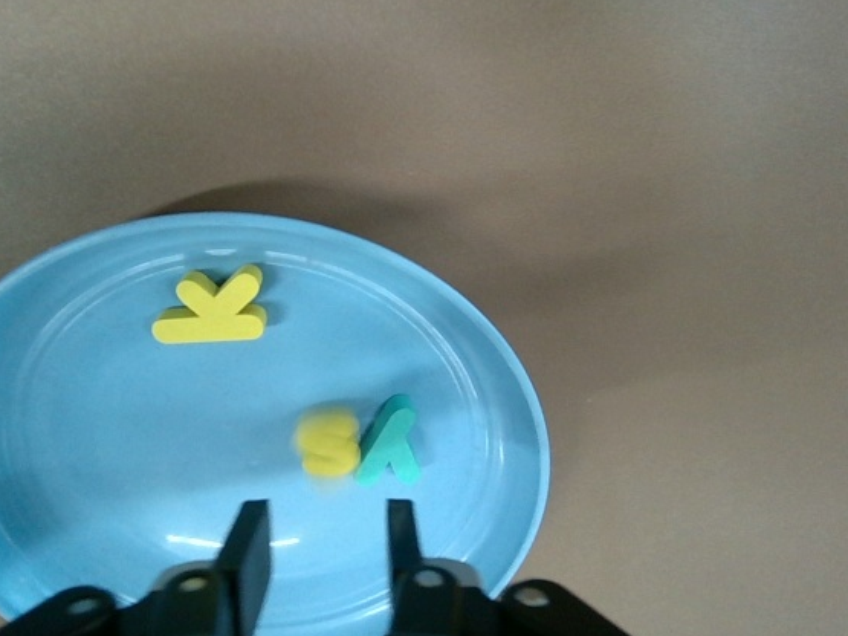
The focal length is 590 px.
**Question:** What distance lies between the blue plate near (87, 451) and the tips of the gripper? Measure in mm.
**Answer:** 94 mm

